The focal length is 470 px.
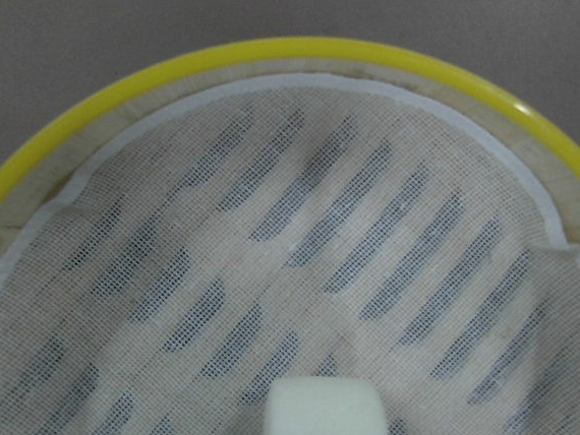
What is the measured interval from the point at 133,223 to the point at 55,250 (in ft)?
0.085

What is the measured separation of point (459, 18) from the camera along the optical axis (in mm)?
198

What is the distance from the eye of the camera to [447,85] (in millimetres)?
133

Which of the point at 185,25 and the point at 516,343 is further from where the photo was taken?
the point at 185,25

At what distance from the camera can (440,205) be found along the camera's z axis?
163 mm

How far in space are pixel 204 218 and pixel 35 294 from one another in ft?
0.193

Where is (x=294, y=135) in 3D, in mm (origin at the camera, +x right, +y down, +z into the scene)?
(2, -28, 162)

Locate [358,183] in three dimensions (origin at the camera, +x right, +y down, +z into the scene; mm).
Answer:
(24, -12, 164)

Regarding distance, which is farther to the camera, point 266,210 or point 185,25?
point 185,25

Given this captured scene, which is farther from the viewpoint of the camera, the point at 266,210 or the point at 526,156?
the point at 266,210

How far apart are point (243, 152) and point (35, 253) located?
2.92 inches

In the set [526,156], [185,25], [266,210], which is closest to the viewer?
[526,156]

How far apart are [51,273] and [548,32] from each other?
214 mm

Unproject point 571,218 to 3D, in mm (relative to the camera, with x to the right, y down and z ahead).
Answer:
(87, 0, 146)

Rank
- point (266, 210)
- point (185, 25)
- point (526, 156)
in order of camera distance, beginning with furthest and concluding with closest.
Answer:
point (185, 25) > point (266, 210) > point (526, 156)

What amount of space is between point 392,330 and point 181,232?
8.0 cm

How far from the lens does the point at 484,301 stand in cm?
16.3

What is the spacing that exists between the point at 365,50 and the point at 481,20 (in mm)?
97

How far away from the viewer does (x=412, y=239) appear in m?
0.164

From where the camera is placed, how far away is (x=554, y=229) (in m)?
0.152

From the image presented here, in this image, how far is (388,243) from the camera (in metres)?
0.164

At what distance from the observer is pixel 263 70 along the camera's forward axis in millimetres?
136

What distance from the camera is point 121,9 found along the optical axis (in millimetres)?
195
